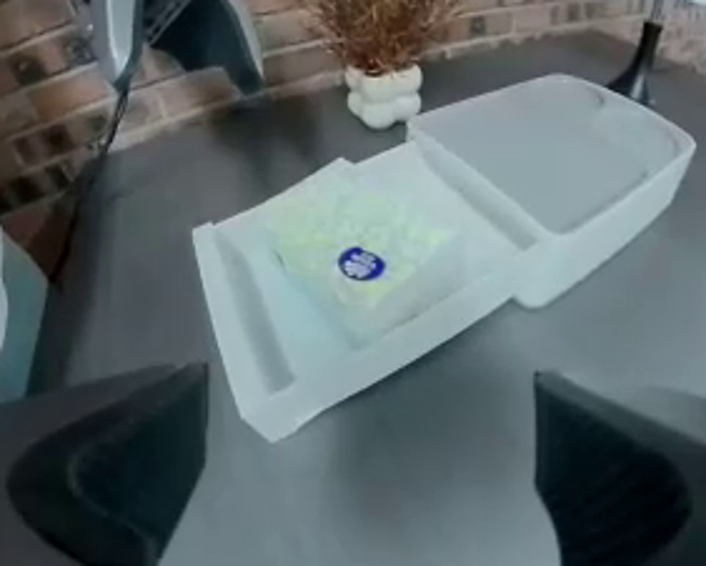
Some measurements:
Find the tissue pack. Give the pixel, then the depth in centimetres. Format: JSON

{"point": [369, 246], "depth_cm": 24}

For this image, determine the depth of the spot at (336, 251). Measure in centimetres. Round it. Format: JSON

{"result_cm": 24}

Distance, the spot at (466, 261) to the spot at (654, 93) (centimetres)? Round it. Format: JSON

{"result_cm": 57}

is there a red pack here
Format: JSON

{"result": false}

